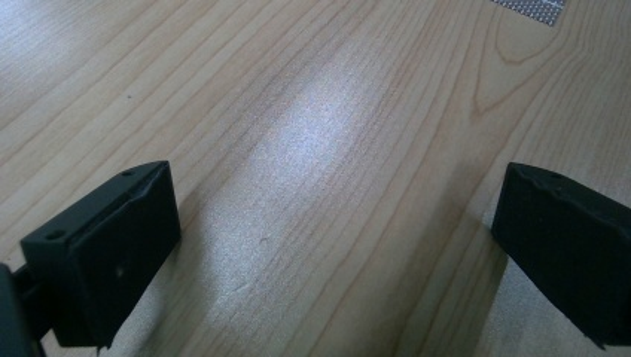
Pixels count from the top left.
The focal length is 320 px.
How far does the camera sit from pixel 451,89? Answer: 0.117 m
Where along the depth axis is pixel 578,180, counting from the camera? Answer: 0.104 m
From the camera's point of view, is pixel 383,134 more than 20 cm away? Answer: No
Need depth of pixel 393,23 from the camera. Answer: 0.130 m
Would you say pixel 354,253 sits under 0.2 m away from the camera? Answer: Yes
